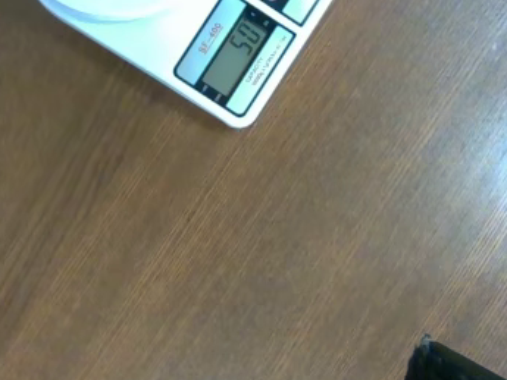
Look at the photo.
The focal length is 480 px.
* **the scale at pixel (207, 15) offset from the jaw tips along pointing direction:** 263 millimeters
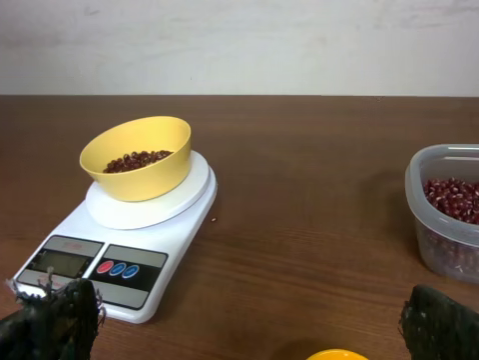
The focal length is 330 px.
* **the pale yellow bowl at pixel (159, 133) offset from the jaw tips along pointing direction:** 309 millimeters
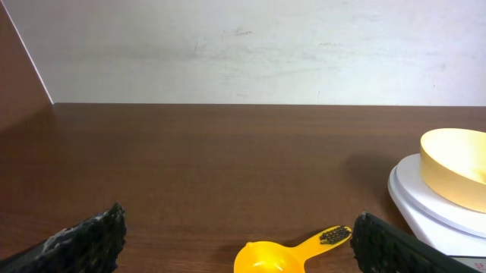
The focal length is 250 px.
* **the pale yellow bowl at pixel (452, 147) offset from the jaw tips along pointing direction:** 217 millimeters
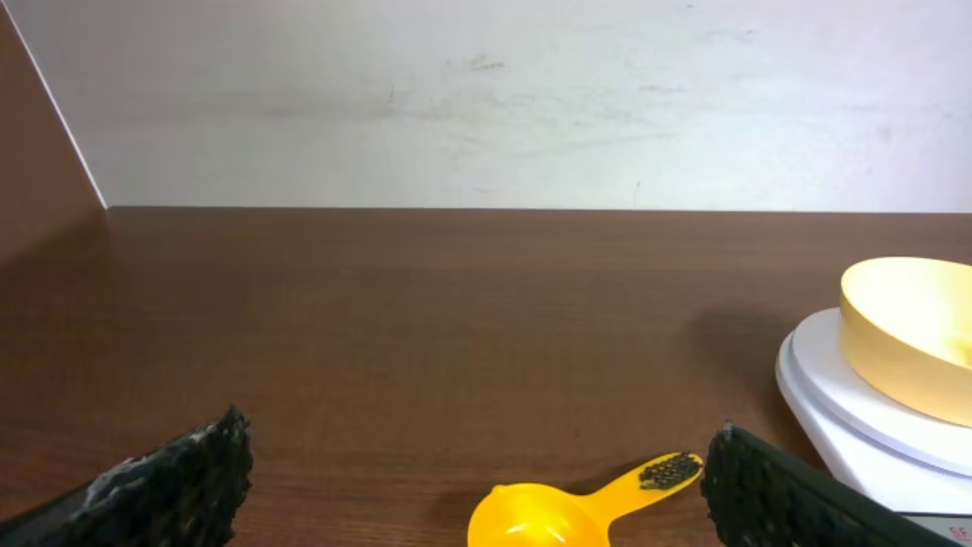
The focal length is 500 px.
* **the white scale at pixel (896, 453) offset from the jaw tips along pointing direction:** 125 millimeters
